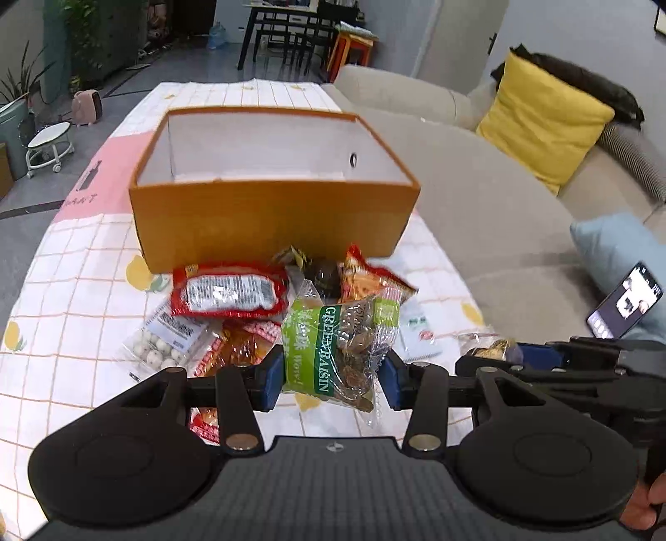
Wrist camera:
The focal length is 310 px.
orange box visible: Y
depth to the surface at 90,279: 10.7 inches
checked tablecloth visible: Y
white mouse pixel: no white mouse visible
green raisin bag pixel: 339,348
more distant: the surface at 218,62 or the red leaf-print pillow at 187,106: not visible
